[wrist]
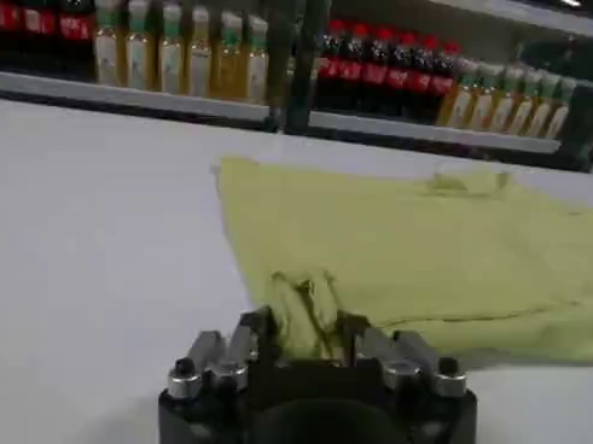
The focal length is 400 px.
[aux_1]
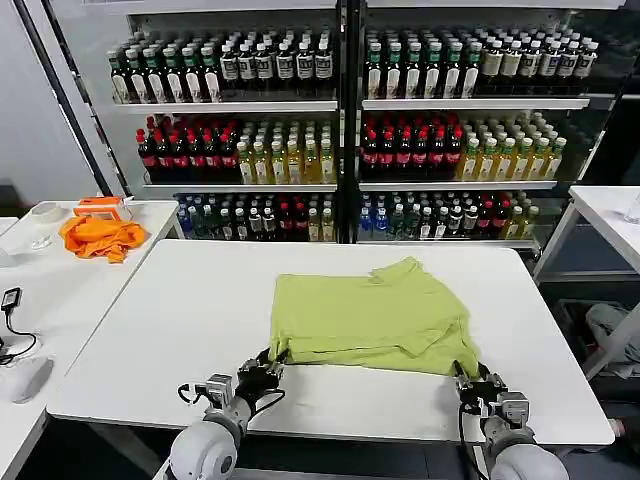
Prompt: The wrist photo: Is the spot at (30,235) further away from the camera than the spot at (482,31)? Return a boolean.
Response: False

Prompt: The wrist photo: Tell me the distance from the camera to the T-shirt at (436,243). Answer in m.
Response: 0.355

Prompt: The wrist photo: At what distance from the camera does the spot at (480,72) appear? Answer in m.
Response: 1.199

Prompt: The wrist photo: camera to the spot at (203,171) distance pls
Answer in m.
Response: 0.412

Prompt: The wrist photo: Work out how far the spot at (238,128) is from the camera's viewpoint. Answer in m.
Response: 1.212

